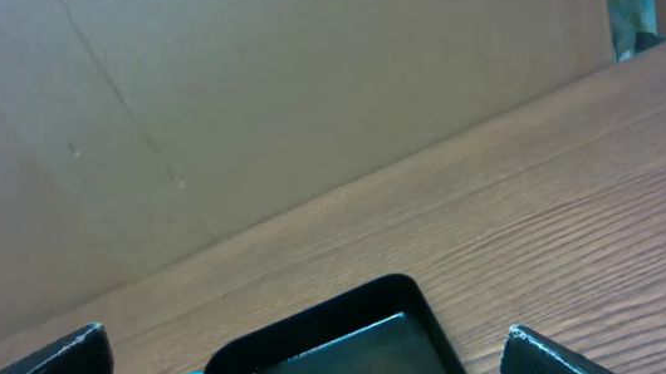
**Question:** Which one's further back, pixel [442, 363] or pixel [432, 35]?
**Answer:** pixel [432, 35]

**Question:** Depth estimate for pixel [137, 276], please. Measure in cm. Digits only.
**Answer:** 65.0

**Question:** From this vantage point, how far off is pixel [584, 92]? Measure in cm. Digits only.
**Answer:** 59.8

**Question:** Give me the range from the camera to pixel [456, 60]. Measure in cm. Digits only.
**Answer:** 59.0

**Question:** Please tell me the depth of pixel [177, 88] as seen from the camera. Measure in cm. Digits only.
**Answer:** 54.5

